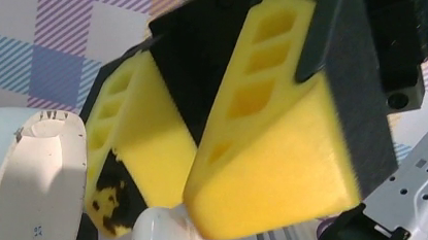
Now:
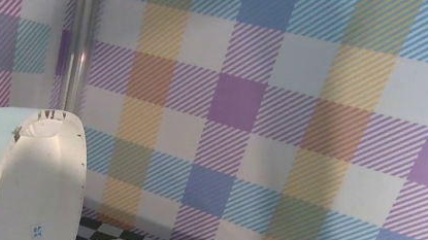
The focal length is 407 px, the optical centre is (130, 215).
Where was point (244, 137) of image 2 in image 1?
[87, 6]
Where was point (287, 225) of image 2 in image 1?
hidden
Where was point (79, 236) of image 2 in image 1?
out of view
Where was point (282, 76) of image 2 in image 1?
out of view
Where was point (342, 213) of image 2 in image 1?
hidden
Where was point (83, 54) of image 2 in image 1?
out of view
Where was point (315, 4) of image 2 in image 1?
out of view
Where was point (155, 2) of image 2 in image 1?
out of view
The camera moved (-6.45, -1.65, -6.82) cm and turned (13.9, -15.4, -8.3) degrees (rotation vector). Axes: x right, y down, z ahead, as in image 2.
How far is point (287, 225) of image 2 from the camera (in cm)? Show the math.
In image 1: hidden, so can't triangulate
Estimated depth ≈ 75.9 cm
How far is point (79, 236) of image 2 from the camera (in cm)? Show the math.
In image 1: out of view, so can't triangulate
Estimated depth ≈ 65.8 cm
